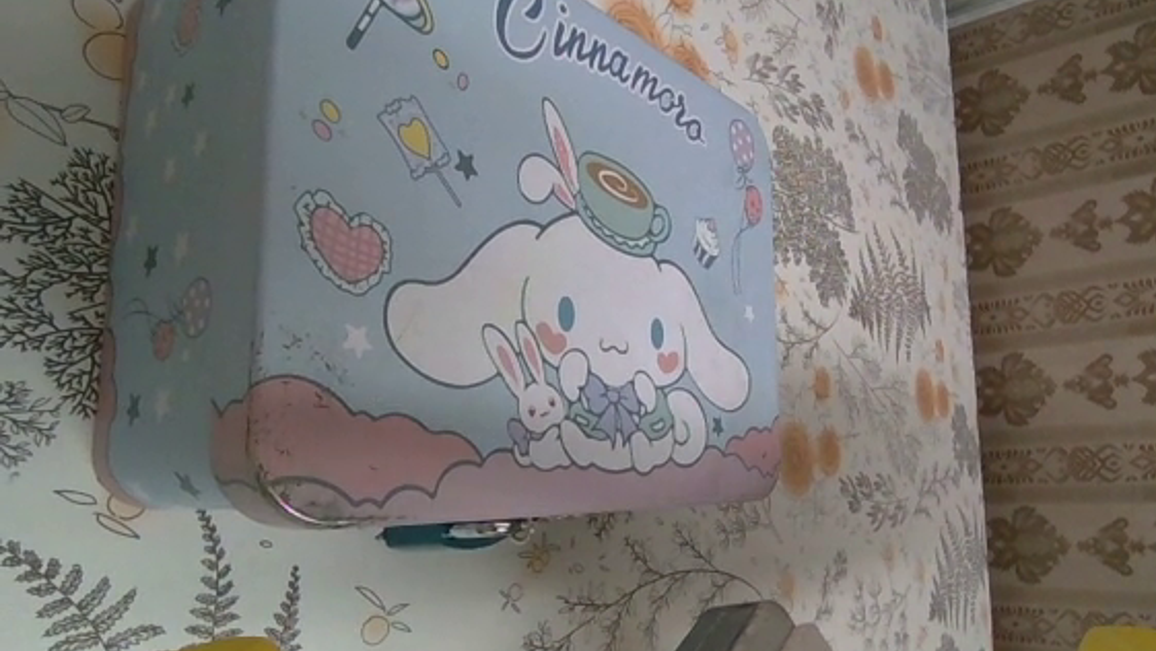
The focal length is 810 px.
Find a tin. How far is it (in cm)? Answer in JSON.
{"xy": [413, 209], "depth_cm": 15.5}
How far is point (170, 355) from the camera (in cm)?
15.0
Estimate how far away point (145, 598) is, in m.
0.177
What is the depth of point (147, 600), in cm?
17.7
